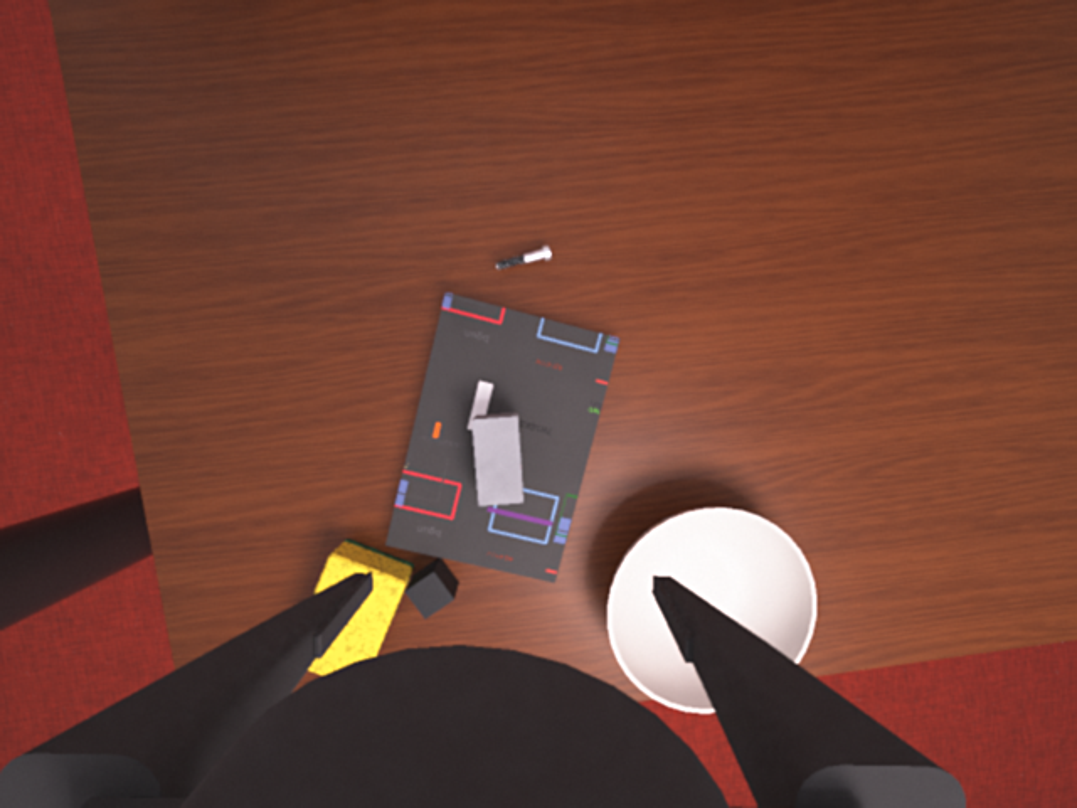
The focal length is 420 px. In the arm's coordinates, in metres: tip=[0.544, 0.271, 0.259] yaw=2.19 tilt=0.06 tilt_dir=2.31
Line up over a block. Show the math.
Block: pixel (497, 458)
Where the gripper would land: (515, 460)
Offset right in the picture ≈ -0.015 m
Offset up in the picture ≈ 0.001 m
Picture right, in the arm's axes = (cos(yaw), sin(yaw)) = (cos(2.19), sin(2.19)) = (-0.580, 0.814)
Picture up, in the arm's axes = (-sin(yaw), cos(yaw)) = (-0.814, -0.580)
Move = offset right × picture right + offset up × picture up = -0.015 × (-0.580, 0.814) + 0.001 × (-0.814, -0.580) = (0.008, -0.013) m
Target = tip + move = (0.544, 0.271) + (0.008, -0.013) = (0.552, 0.258) m
Distance to move = √(0.008² + (-0.013)²) = 0.015 m
Already lined up (within 0.02 m)? 0.015 < 0.02, so yes
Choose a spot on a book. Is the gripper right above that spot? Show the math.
Book: pixel (552, 431)
Where the gripper would land: (515, 460)
Offset right in the picture ≈ 0.032 m
Offset up in the picture ≈ 0.018 m
Picture right, in the arm's axes = (cos(yaw), sin(yaw)) = (cos(2.19), sin(2.19)) = (-0.580, 0.814)
Picture up, in the arm's axes = (-sin(yaw), cos(yaw)) = (-0.814, -0.580)
Move = offset right × picture right + offset up × picture up = 0.032 × (-0.580, 0.814) + 0.018 × (-0.814, -0.580) = (-0.033, 0.016) m
Target = tip + move = (0.544, 0.271) + (-0.033, 0.016) = (0.511, 0.287) m
Distance to move = √((-0.033)² + 0.016²) = 0.037 m
Lined up (within 0.02 m)? 0.037 ≥ 0.02, so no
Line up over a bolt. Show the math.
Bolt: pixel (525, 258)
Where the gripper would land: (515, 460)
Offset right in the picture ≈ 0.007 m
Offset up in the picture ≈ 0.167 m
Picture right, in the arm's axes = (cos(yaw), sin(yaw)) = (cos(2.19), sin(2.19)) = (-0.580, 0.814)
Picture up, in the arm's axes = (-sin(yaw), cos(yaw)) = (-0.814, -0.580)
Move = offset right × picture right + offset up × picture up = 0.007 × (-0.580, 0.814) + 0.167 × (-0.814, -0.580) = (-0.140, -0.091) m
Target = tip + move = (0.544, 0.271) + (-0.140, -0.091) = (0.404, 0.180) m
Distance to move = √((-0.140)² + (-0.091)²) = 0.167 m
Already lined up (within 0.02 m)? 0.167 ≥ 0.02, so no
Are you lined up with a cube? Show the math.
Cube: pixel (433, 588)
Where the gripper would land: (515, 460)
Offset right in the picture ≈ -0.070 m
Offset up in the picture ≈ -0.114 m
Picture right, in the arm's axes = (cos(yaw), sin(yaw)) = (cos(2.19), sin(2.19)) = (-0.580, 0.814)
Picture up, in the arm's axes = (-sin(yaw), cos(yaw)) = (-0.814, -0.580)
Move = offset right × picture right + offset up × picture up = -0.070 × (-0.580, 0.814) + (-0.114) × (-0.814, -0.580) = (0.133, 0.009) m
Target = tip + move = (0.544, 0.271) + (0.133, 0.009) = (0.677, 0.280) m
Distance to move = √(0.133² + 0.009²) = 0.133 m
Lined up (within 0.02 m)? 0.133 ≥ 0.02, so no
